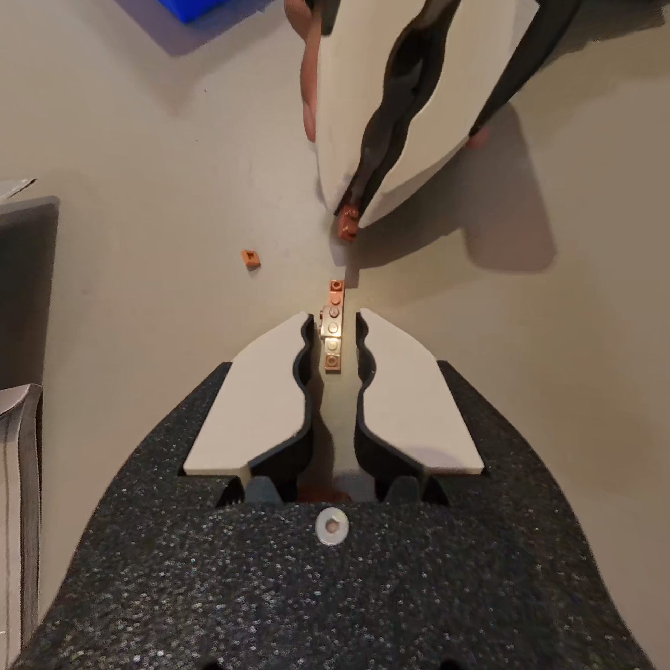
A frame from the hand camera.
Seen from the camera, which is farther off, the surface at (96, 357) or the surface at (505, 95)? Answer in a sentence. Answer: The surface at (96, 357) is more distant.
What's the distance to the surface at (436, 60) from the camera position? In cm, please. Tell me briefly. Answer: Estimated at 10.5 cm.
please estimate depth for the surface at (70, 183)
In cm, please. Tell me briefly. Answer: Approximately 17.9 cm.
